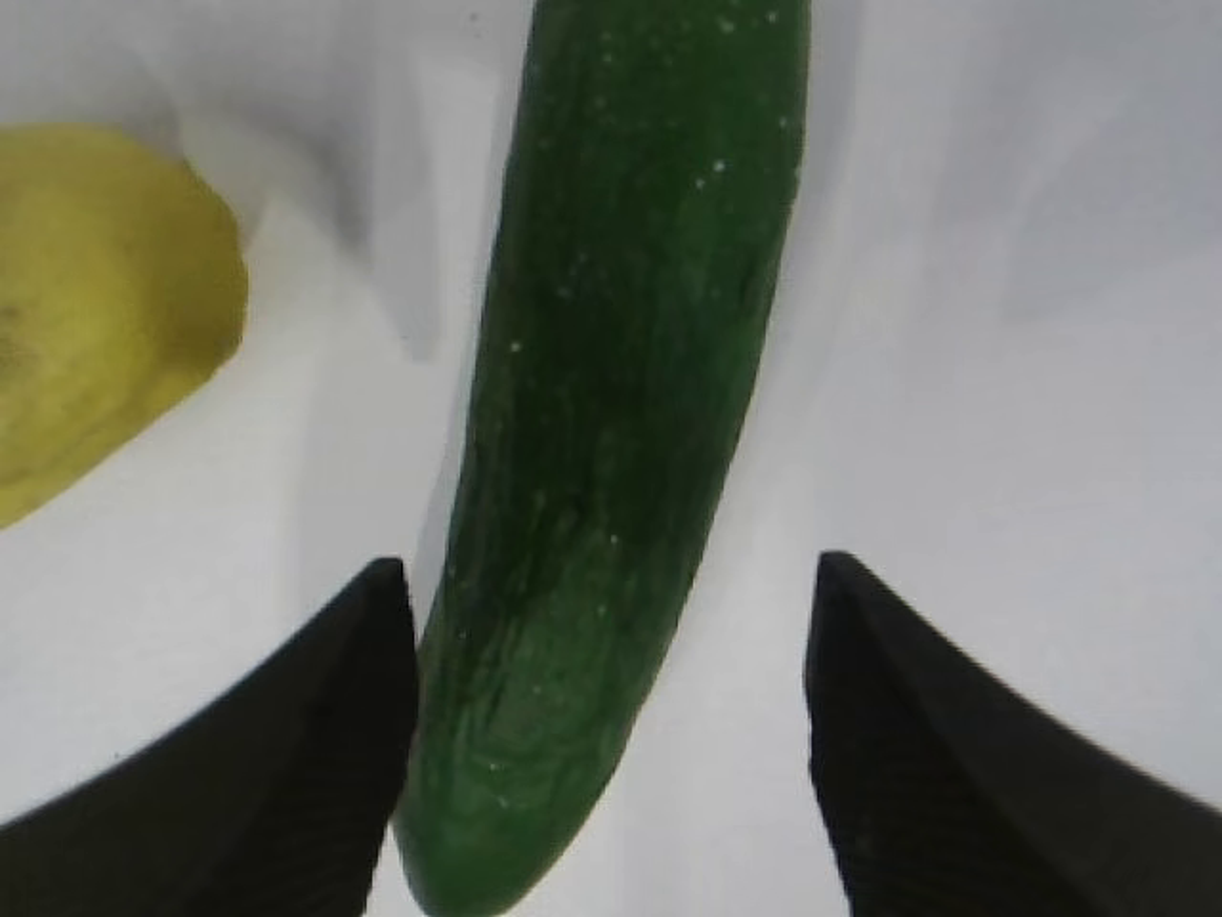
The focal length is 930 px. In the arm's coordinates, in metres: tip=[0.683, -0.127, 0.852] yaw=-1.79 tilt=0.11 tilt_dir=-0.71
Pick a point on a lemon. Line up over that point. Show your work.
Lemon: at (96, 308)
Spot straight below the gripper: (598, 564)
Gap right in the image ≈ -0.065 m
Gap up in the image ≈ 0.038 m
Image right, in the arm's axes = (cos(yaw), sin(yaw)) = (cos(-1.79), sin(-1.79)) = (-0.217, -0.976)
Image up, in the arm's axes = (-sin(yaw), cos(yaw)) = (0.976, -0.217)
Move = gap right × image right + gap up × image up = -0.065 × (-0.217, -0.976) + 0.038 × (0.976, -0.217) = (0.051, 0.055) m
New position = tip + move = (0.683, -0.127) + (0.051, 0.055) = (0.734, -0.072) m
Distance to move = √(0.051² + 0.055²) = 0.075 m
Already lined up (within 0.02 m)? 0.075 ≥ 0.02, so no
